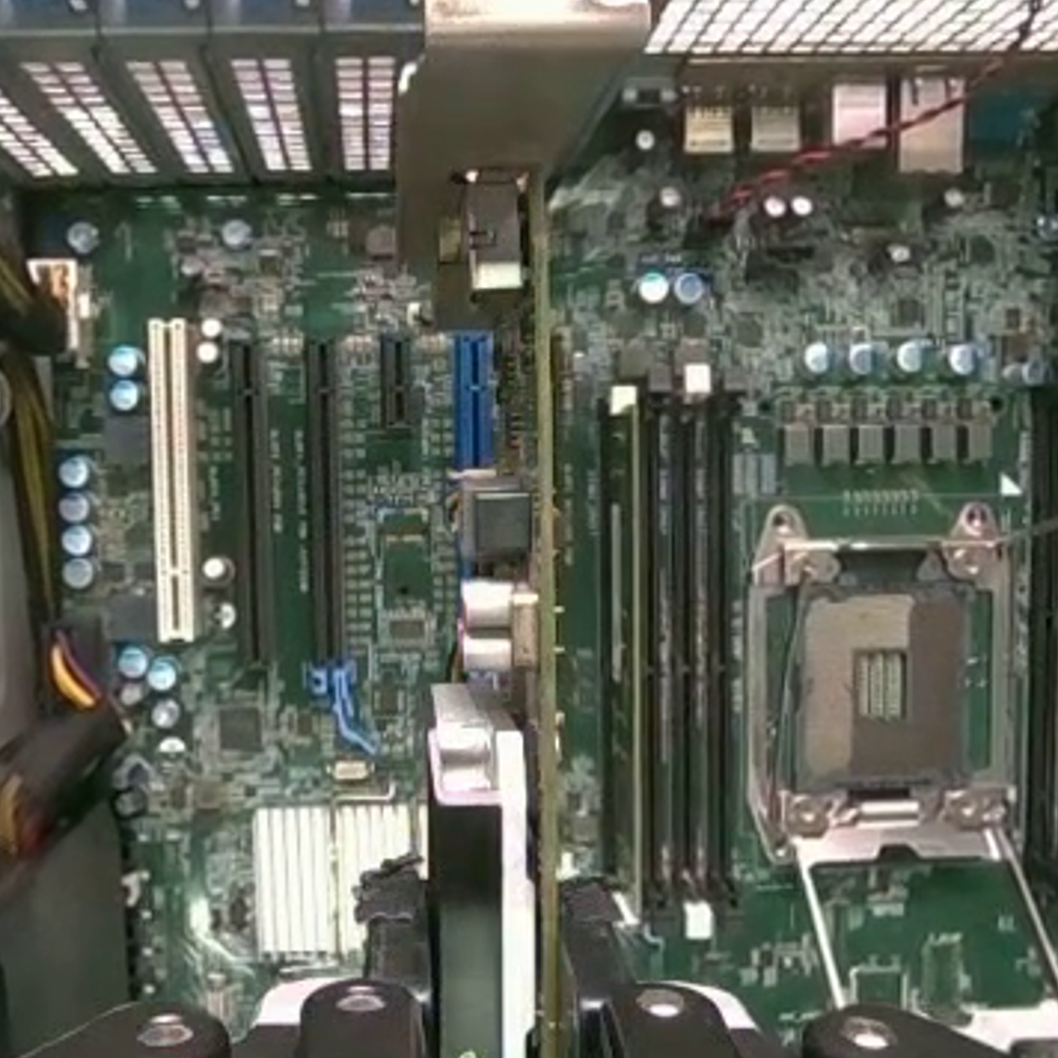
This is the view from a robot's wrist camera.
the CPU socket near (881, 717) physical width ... 77 mm.
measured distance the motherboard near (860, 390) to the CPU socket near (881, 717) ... 93 mm.
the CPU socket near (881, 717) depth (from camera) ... 333 mm.
